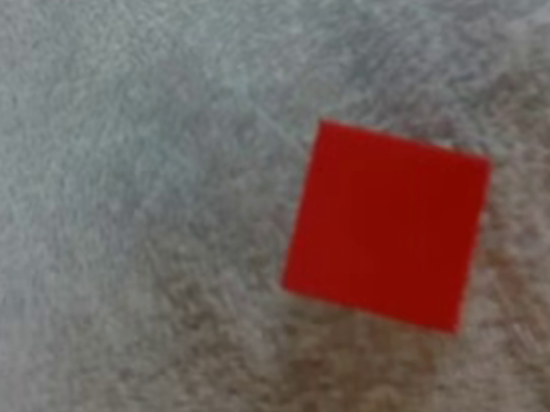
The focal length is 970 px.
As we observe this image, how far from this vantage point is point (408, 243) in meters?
0.211

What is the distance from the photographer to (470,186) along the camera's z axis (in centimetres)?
21.1

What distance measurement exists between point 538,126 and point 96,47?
11.7 centimetres

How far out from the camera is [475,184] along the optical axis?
0.211 meters

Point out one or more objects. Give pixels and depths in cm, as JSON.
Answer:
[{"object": "red cube", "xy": [384, 222], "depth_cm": 21.2}]

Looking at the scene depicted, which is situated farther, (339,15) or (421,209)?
(339,15)

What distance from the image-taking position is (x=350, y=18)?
254 millimetres

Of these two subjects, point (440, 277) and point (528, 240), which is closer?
point (440, 277)

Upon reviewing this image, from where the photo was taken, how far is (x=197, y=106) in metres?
0.255

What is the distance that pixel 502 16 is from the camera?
9.88 inches

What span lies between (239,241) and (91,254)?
3.9cm

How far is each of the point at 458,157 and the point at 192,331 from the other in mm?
83

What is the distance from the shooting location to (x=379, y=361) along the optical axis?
0.807 ft

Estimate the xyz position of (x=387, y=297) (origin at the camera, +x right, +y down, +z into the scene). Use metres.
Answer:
(0.024, 0.020, 0.210)

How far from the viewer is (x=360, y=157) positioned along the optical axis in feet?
0.700

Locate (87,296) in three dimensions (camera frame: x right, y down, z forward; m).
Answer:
(-0.049, 0.023, 0.253)

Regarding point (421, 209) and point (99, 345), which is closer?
point (421, 209)

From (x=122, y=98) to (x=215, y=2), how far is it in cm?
3.6
